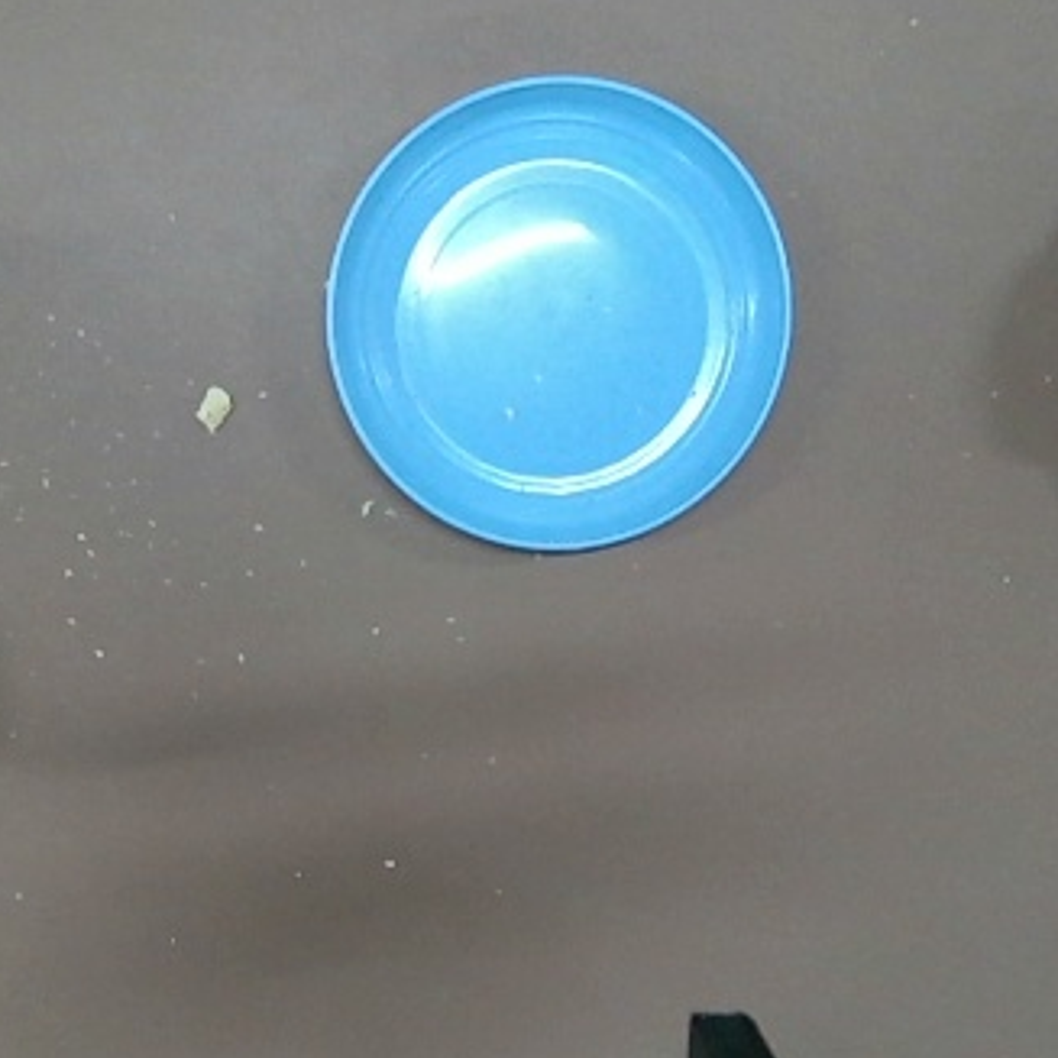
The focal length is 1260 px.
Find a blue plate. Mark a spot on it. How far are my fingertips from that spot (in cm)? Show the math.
Where the fingertips would meet: pixel (323, 1041), depth: about 16.4 cm
Blue plate: pixel (561, 292), depth: about 54.4 cm
Forward = object depth - fingertip depth = 54.4 - 16.4 = 38.0 cm
Right of the fingertips: about 8.0 cm
Down from the fingertips: about -18.1 cm
Straight-line distance = sqrt(forward^2 + right^2 + down^2) = sqrt(38.0^2 + 8.0^2 + (-18.1)^2) = 42.8 cm
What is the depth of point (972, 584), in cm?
57.2
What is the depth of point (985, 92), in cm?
54.2
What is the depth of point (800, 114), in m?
0.543
